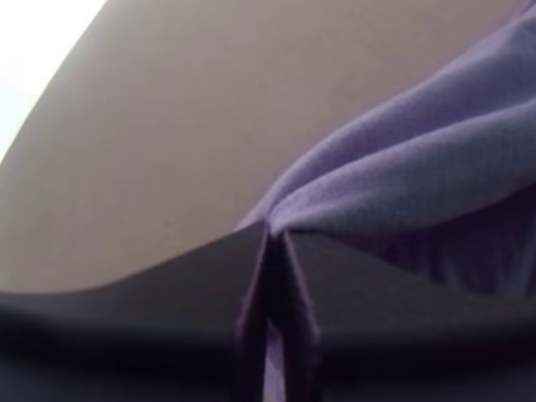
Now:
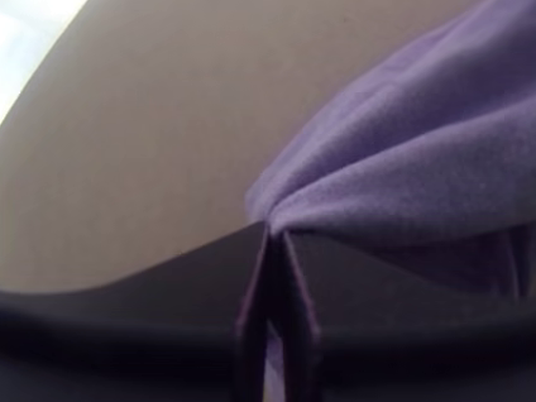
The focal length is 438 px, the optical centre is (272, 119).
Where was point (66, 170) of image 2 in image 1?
[48, 221]
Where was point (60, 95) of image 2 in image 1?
[37, 156]
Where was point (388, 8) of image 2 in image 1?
[298, 60]
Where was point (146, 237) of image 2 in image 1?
[117, 272]
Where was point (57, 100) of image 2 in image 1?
[35, 161]
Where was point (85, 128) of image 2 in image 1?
[61, 184]
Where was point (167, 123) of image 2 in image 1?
[127, 174]
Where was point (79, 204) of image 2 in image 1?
[60, 249]
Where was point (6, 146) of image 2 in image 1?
out of view
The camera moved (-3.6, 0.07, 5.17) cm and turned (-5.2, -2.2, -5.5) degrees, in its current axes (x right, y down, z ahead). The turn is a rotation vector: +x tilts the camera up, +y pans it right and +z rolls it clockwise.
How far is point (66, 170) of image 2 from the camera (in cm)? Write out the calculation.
Same point in image 1: (48, 221)
Lens distortion: too large to triangulate
Depth ≈ 34.9 cm
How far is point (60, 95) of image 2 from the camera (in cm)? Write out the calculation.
Same point in image 1: (37, 156)
Lens distortion: too large to triangulate
Depth ≈ 38.7 cm
